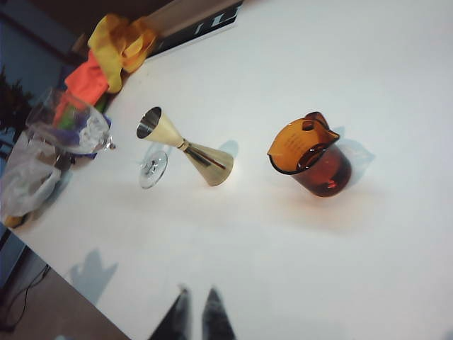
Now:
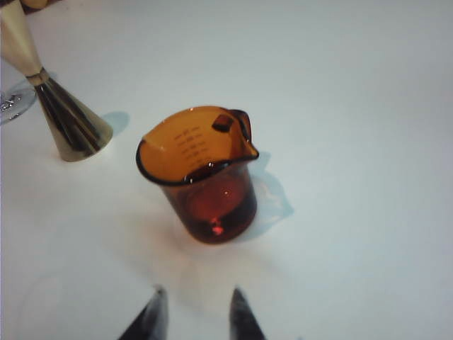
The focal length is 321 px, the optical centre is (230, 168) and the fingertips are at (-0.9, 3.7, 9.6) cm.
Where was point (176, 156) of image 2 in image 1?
[289, 154]
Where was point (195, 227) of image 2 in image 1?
[318, 189]
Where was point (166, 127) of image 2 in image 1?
[278, 141]
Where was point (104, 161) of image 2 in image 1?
[238, 176]
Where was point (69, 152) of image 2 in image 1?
[215, 179]
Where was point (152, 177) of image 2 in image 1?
[285, 172]
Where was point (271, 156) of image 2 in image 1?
[345, 127]
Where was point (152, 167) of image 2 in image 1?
[283, 167]
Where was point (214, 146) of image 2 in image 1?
[308, 140]
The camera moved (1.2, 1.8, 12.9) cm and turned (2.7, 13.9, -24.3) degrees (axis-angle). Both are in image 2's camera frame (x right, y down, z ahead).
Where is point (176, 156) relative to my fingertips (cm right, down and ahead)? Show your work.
Match in image 1: (289, 154)
Lens distortion: small
With the camera's turn undone = (289, 154) rotated by (-2.7, -13.9, 24.3) degrees = (210, 178)
Shift in x = 210 - 176 = 34 px
Pixels from centre = 210 - 230 = -20 px
Depth = (focal length × move right - pixels from centre × move ahead) / shift = (321 × 1.2 - (-20) × 12.9) / 34 = (385.2 - (-258)) / 34 = 643.2 / 34 = 18.9 cm
Right of the camera = (x - centre x) × depth / focal length = (176 - 230) × 18.9 / 321 = -3.2 cm
Down from the camera = (y - centre y) × depth / focal length = (156 - 168) × 18.9 / 321 = -0.7 cm
From the fingertips = (right, down, depth) - fingertips = (-3.2, -0.7, 18.9) - (-0.9, 3.7, 9.6) = (-2.3, -4.4, 9.3) cm
Between the fingers? no
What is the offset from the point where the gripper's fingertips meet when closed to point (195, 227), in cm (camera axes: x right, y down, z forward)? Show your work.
Match in image 1: (318, 189)
Lens distortion: small
With the camera's turn undone = (318, 189) rotated by (-2.7, -13.9, 24.3) degrees = (222, 220)
Shift in x = 222 - 195 = 27 px
Pixels from centre = 222 - 230 = -8 px
Depth = (focal length × move right - pixels from centre × move ahead) / shift = (321 × 1.2 - (-8) × 12.9) / 27 = (385.2 - (-103.2)) / 27 = 488.4 / 27 = 18.1 cm
Right of the camera = (x - centre x) × depth / focal length = (195 - 230) × 18.1 / 321 = -2.0 cm
Down from the camera = (y - centre y) × depth / focal length = (227 - 168) × 18.1 / 321 = 3.3 cm
From the fingertips = (right, down, depth) - fingertips = (-2.0, 3.3, 18.1) - (-0.9, 3.7, 9.6) = (-1.1, -0.4, 8.5) cm
Between the fingers? no
